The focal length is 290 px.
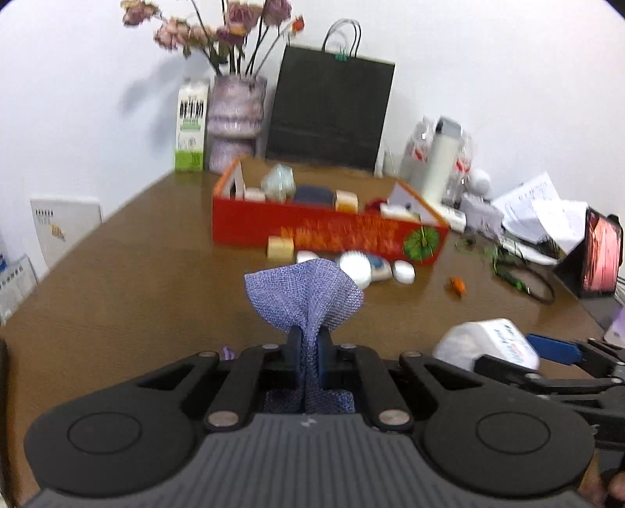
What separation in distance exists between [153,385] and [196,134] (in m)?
0.666

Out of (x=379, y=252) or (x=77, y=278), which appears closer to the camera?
(x=77, y=278)

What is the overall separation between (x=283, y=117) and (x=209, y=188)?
222 millimetres

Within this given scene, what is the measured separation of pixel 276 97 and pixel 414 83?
1.192ft

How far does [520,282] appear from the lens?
403 millimetres

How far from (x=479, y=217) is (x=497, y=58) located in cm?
50.0

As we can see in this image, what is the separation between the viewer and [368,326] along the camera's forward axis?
283mm

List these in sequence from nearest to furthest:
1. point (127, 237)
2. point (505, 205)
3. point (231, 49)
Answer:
point (127, 237), point (231, 49), point (505, 205)

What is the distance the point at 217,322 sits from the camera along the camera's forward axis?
254 millimetres

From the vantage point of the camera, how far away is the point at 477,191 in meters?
0.711

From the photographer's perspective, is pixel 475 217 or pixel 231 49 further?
pixel 475 217

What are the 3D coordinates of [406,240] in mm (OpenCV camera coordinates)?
(133, -30, 389)

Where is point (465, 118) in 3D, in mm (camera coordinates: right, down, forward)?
(429, -398, 656)

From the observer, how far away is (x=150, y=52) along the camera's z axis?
0.556 metres

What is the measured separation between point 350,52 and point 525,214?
0.677 metres

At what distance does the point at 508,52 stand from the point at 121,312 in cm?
104.1

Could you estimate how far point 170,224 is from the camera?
0.398 m

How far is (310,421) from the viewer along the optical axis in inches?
2.33

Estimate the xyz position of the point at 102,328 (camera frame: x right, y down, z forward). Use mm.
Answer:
(-191, 61, 213)

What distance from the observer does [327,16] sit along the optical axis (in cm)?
52.9

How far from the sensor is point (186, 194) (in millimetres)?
508

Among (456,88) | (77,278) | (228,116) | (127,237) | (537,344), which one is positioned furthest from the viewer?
(456,88)

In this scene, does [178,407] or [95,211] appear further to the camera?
[95,211]
